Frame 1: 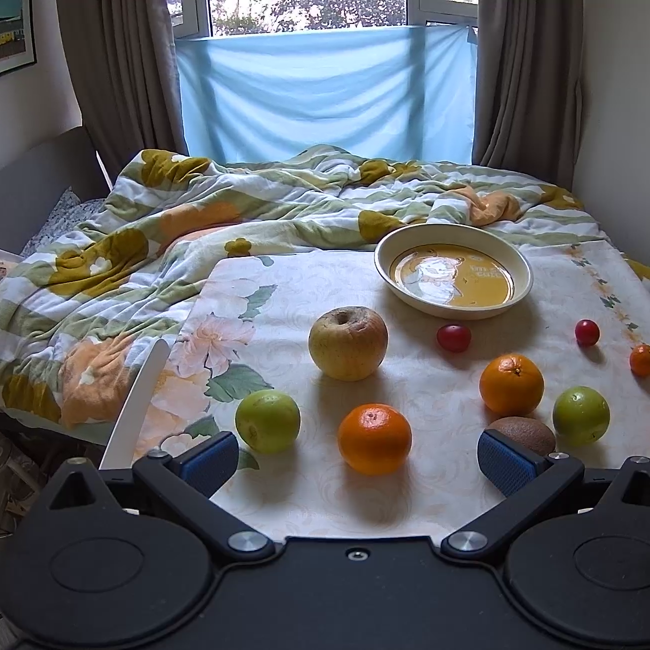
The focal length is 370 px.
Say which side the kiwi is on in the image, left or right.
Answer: right
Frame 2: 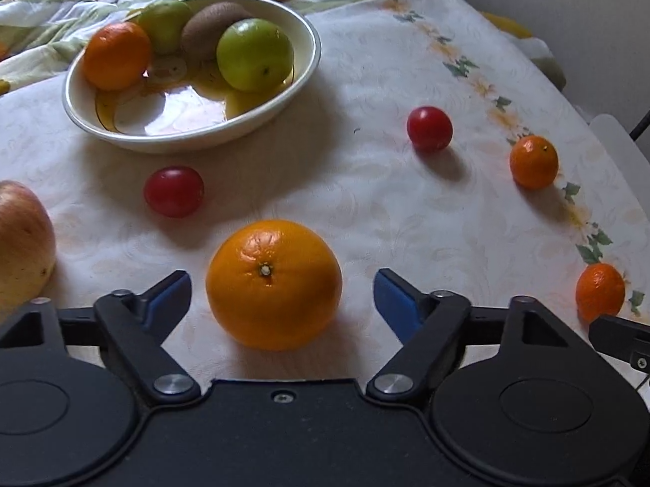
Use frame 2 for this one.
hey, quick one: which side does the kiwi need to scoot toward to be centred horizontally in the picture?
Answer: right
